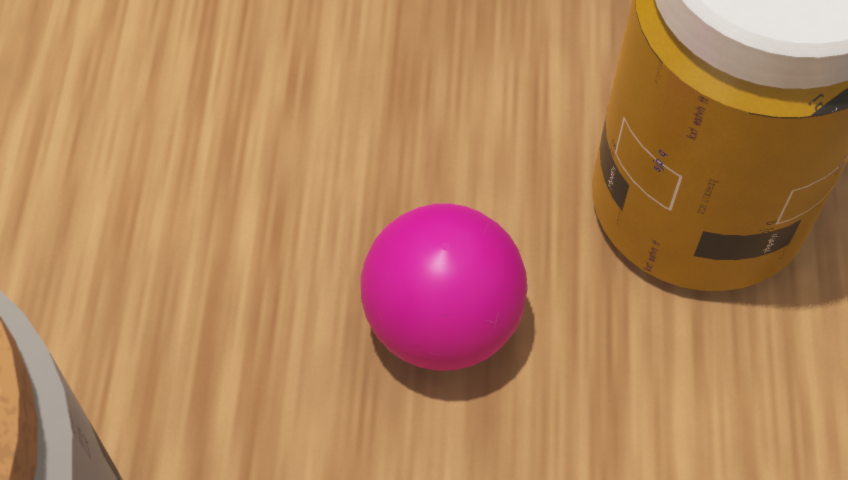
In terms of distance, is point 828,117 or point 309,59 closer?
point 828,117

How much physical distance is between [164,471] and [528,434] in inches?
3.70

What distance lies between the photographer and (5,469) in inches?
7.20

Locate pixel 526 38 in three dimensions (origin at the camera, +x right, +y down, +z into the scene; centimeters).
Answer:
(3.1, -6.2, 40.8)

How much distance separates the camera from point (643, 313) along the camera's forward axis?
1.189 feet

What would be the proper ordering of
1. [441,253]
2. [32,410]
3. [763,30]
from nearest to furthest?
[32,410] → [763,30] → [441,253]

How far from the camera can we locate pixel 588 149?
0.388 metres

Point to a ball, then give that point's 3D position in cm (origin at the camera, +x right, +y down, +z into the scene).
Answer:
(443, 287), at (0.5, 1.1, 32.0)

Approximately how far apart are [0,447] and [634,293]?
21.6cm

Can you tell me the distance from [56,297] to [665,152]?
0.169 metres

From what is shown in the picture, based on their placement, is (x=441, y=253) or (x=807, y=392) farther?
(x=807, y=392)

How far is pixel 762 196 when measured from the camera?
12.43 inches

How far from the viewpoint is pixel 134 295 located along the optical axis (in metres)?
0.364

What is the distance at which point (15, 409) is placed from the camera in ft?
0.615

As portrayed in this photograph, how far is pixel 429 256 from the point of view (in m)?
0.322

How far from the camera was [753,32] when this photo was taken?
273 mm

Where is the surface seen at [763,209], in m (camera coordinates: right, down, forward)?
(0.082, -0.007, 0.321)

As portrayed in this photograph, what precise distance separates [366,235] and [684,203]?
0.306ft
